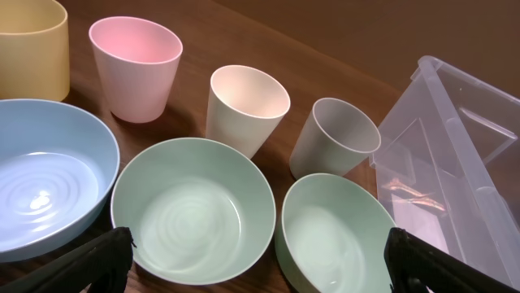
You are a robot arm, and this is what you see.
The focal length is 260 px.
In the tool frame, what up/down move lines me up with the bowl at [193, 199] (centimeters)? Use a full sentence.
The TCP, moving up or down in gripper coordinates to center on the bowl at [193, 199], needs to go 7.8 centimeters down.
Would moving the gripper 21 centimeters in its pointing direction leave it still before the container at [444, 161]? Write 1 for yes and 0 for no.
0
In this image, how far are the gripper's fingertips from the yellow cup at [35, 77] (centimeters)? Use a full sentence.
The yellow cup at [35, 77] sits 24.7 centimeters from the gripper's fingertips.
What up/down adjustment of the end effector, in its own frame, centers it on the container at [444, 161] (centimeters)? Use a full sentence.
The gripper's vertical error to the container at [444, 161], expressed in its own frame, is 4.3 centimeters down.
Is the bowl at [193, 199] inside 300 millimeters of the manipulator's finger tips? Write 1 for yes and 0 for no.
1
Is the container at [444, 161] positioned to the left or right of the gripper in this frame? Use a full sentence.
Relative to the gripper, the container at [444, 161] is on the right.
